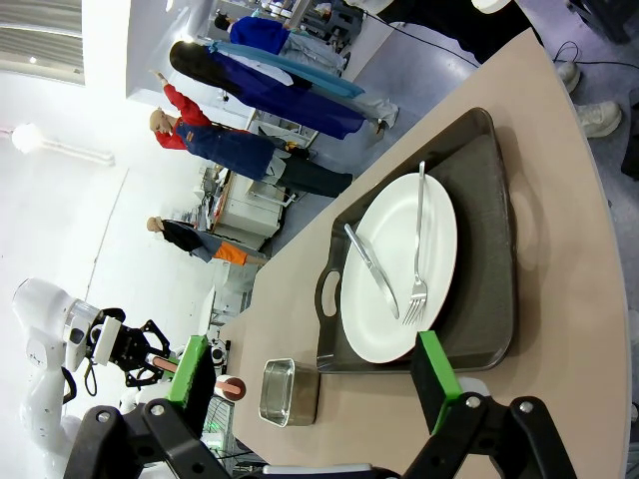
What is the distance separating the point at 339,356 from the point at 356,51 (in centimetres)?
365.2

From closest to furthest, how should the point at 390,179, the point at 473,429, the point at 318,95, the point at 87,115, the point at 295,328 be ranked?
the point at 473,429, the point at 390,179, the point at 295,328, the point at 318,95, the point at 87,115

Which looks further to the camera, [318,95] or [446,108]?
[318,95]

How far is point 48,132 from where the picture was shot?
415.5 cm

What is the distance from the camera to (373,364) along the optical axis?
0.471 m

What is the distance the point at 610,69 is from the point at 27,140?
16.816ft

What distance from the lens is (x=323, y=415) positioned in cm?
57.2

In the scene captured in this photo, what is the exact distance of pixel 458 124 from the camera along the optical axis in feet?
1.305

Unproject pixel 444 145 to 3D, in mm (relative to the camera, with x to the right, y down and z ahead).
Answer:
(157, -128, 429)

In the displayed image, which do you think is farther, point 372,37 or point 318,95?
point 372,37

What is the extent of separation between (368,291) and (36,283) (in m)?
0.577

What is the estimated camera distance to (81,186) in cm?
450.6

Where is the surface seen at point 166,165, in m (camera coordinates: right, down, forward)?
(-2.407, -1.266, 5.221)

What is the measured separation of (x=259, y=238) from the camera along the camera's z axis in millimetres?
4666

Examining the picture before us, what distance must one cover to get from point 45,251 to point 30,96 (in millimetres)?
2306

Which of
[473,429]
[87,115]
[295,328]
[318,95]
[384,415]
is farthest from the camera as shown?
[87,115]

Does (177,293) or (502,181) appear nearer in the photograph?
(502,181)

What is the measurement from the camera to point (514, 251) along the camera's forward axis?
0.311m

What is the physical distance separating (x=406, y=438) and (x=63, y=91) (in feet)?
18.251

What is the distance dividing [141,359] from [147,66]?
3.982m

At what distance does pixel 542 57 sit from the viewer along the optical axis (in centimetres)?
31.9

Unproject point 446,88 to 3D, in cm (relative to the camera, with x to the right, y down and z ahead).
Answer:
(71.4, -89.3, 183.2)

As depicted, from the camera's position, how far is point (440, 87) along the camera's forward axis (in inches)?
74.61
